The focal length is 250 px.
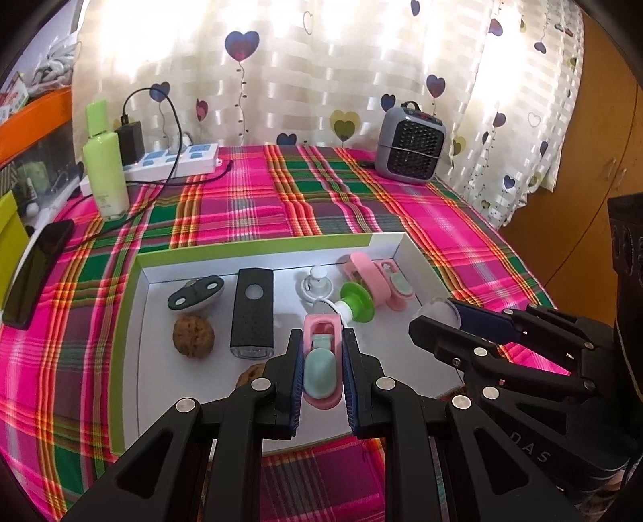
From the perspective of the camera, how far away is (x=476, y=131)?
19.99 inches

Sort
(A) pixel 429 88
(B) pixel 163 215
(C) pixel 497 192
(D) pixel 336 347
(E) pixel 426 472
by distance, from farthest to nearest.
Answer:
(C) pixel 497 192
(A) pixel 429 88
(B) pixel 163 215
(D) pixel 336 347
(E) pixel 426 472

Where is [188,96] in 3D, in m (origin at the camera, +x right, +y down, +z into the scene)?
(-0.259, -0.345, 0.339)

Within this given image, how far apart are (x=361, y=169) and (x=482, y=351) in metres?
0.389

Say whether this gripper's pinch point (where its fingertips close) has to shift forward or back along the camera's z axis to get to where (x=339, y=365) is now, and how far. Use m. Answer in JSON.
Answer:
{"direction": "back", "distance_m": 0.022}

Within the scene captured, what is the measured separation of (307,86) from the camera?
15.45 inches

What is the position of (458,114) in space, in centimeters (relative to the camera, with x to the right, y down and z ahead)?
(33.3, -38.5, 44.1)

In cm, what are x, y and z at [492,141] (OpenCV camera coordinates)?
(59.7, -45.8, 61.6)

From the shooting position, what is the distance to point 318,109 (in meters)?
0.442

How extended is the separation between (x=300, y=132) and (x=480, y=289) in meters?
0.444

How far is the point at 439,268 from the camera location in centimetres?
25.2

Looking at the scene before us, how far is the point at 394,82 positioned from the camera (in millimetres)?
411

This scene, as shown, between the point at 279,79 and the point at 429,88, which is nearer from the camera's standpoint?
the point at 279,79

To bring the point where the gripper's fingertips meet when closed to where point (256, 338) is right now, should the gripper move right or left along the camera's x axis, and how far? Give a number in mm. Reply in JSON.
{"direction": "left", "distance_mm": 39}

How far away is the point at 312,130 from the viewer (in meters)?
0.475

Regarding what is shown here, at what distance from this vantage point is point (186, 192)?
0.918 ft

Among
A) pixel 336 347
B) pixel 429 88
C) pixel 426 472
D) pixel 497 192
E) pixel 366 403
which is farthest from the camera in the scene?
pixel 497 192

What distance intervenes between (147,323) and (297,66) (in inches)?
19.08

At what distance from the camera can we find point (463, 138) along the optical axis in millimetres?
540

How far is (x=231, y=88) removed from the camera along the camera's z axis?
0.346 meters

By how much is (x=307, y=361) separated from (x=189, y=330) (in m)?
0.081

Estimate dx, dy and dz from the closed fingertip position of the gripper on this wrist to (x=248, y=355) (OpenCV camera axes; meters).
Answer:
(-0.046, 0.017, 0.014)

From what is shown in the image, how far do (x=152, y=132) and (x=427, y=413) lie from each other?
591 millimetres

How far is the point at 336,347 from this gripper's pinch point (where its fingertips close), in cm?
1.9

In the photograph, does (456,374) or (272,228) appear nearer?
(456,374)

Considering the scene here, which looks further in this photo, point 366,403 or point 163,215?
point 163,215

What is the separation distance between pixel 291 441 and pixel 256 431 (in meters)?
0.080
